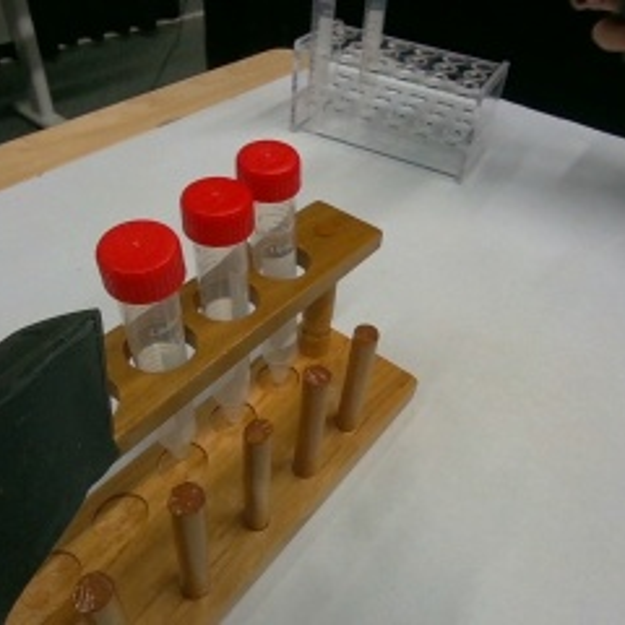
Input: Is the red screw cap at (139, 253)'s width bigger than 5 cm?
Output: no
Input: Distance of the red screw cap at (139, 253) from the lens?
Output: The depth is 13.9 cm.
